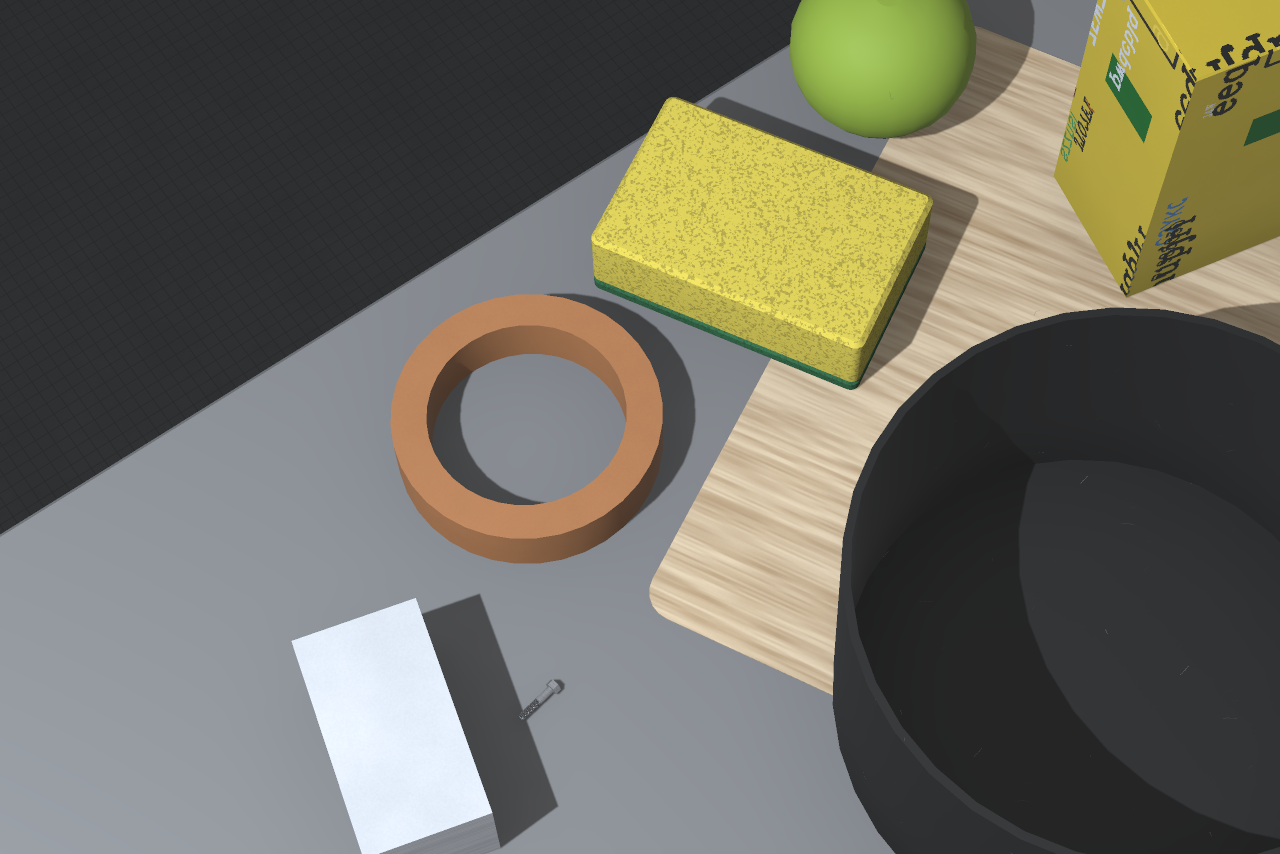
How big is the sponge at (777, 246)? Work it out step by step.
Physical size ≈ 11.8 cm
Opposite edges: (620, 183), (901, 297)
Size in pixels = √((901 - 620)² + (297 - 183)²) = 303 px
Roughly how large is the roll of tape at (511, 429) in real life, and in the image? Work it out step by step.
Physical size ≈ 10.2 cm
Opposite edges: (391, 429), (662, 429)
Size in pixels = 662 - 391 = 271 px
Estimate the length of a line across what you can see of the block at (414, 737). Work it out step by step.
Physical size ≈ 4.6 cm
Opposite edges: (333, 766), (459, 722)
Size in pixels = √((459 - 333)² + (766 - 722)²) = 133 px
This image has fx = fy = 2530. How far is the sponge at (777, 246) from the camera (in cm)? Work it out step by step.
Depth = focal length × physical size / size in pixels = 2530 × 11.8 / 303 = 98.5 cm
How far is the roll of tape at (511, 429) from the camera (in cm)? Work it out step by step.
Depth = focal length × physical size / size in pixels = 2530 × 10.2 / 271 = 95.2 cm
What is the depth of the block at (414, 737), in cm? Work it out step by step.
Depth = focal length × physical size / size in pixels = 2530 × 4.6 / 133 = 87.5 cm
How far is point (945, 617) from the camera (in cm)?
94.1
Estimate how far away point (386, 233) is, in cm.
201.0
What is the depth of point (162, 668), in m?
0.942
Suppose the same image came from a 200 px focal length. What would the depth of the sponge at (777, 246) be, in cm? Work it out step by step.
Depth = focal length × physical size / size in pixels = 200 × 11.8 / 303 = 7.8 cm
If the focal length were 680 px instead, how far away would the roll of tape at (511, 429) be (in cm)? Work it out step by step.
Depth = focal length × physical size / size in pixels = 680 × 10.2 / 271 = 25.6 cm
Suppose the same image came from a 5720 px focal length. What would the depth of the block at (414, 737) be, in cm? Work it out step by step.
Depth = focal length × physical size / size in pixels = 5720 × 4.6 / 133 = 197.8 cm
